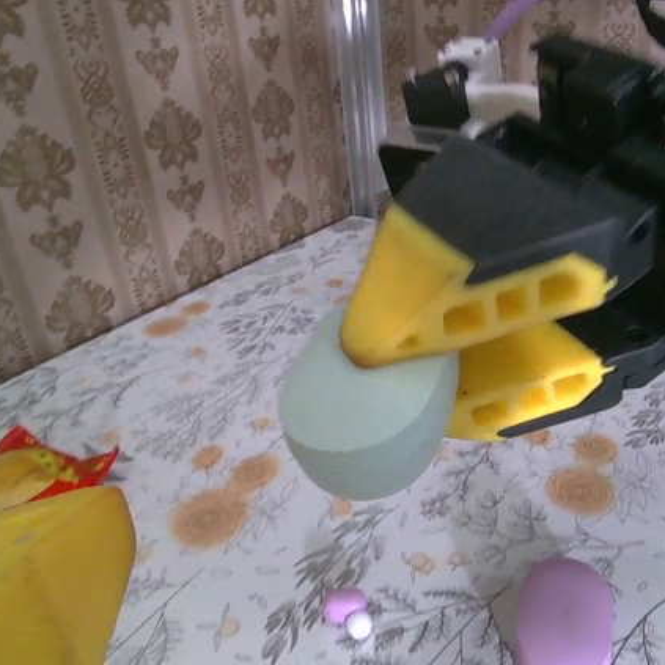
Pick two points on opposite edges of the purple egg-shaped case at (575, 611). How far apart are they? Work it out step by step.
Actual span ≈ 4.2 cm
Edges: (516, 611), (613, 611)
Span in pixels = 613 - 516 = 97 px
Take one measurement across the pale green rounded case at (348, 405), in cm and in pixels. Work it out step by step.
Actual span ≈ 4.2 cm
Edges: (283, 379), (440, 443)
Span in pixels = √((440 - 283)² + (443 - 379)²) = 170 px
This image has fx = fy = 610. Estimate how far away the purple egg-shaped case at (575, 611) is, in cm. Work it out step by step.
Distance from the camera = focal length · actual span / span in pixels = 610 · 4.2 / 97 = 26.4 cm
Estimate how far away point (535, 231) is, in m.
0.137
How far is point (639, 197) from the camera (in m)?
0.149
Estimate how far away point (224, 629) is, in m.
0.294
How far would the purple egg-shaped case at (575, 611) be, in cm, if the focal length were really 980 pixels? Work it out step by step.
Distance from the camera = focal length · actual span / span in pixels = 980 · 4.2 / 97 = 42.4 cm
